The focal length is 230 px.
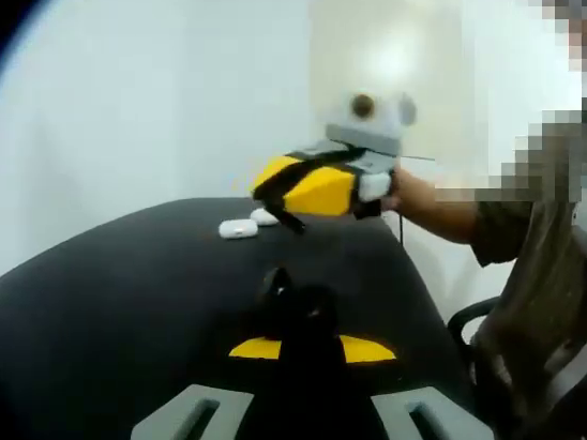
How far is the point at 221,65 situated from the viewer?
2.196 ft

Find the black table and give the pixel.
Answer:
(114,299)

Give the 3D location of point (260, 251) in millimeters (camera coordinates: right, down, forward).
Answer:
(-42, 39, 287)

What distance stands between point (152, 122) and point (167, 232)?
50.4 centimetres

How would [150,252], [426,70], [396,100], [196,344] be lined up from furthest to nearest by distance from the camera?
[426,70]
[150,252]
[396,100]
[196,344]

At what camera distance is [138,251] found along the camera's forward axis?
0.285 meters

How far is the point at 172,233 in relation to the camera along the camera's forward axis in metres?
0.365

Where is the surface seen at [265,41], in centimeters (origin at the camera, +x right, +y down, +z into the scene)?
(-11.8, -63.6, 61.9)

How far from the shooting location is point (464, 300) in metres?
0.681

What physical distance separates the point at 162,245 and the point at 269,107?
566 millimetres

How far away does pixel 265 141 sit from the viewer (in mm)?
716

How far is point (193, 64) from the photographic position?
68.1 centimetres

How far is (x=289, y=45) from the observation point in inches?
23.98

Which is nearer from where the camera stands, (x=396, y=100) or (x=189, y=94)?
(x=396, y=100)

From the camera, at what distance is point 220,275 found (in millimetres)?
221

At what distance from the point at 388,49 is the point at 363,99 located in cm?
61.5

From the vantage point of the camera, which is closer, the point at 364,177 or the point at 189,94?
the point at 364,177

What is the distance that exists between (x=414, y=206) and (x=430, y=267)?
0.545 metres
